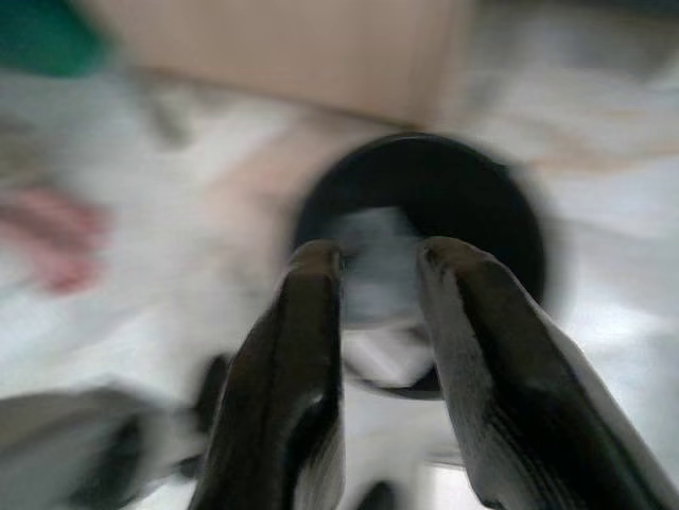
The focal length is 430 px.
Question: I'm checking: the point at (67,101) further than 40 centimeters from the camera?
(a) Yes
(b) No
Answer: a

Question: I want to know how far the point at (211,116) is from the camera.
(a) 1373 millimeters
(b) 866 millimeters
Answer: b

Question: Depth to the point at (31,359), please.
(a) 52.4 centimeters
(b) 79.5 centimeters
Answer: b

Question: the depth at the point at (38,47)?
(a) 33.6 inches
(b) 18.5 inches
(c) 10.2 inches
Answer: a

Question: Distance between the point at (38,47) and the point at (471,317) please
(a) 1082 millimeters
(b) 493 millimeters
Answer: a

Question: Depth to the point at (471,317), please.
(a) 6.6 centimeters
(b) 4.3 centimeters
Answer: a

